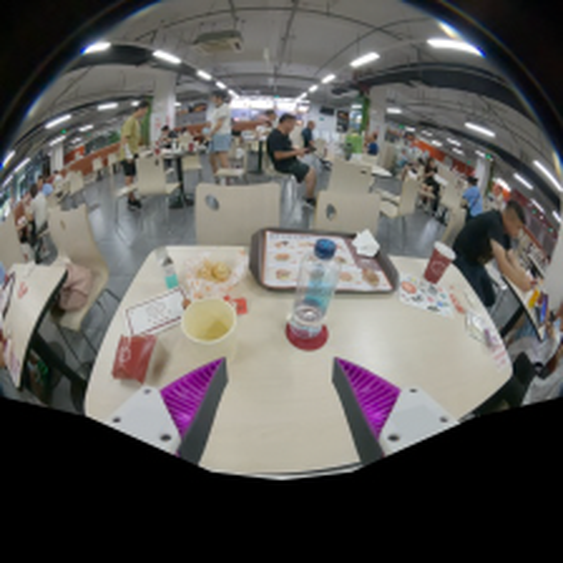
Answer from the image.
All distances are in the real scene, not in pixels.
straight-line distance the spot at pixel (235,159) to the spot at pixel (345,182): 2.21 meters
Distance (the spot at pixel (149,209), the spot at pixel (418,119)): 8.20 meters
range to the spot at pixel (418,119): 4.68 meters
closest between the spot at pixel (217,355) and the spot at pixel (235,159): The spot at pixel (217,355)
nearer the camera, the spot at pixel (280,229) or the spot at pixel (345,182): The spot at pixel (280,229)
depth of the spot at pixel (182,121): 5.07 meters
